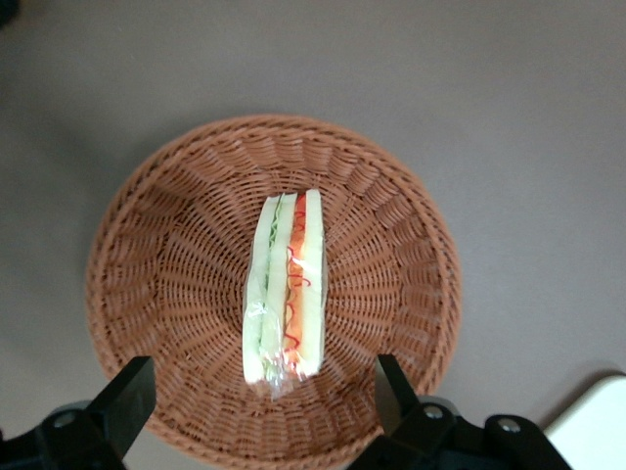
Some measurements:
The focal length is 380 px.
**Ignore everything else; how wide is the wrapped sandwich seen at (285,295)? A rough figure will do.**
5 cm

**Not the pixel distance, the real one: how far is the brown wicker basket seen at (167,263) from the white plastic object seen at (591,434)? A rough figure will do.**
44 cm

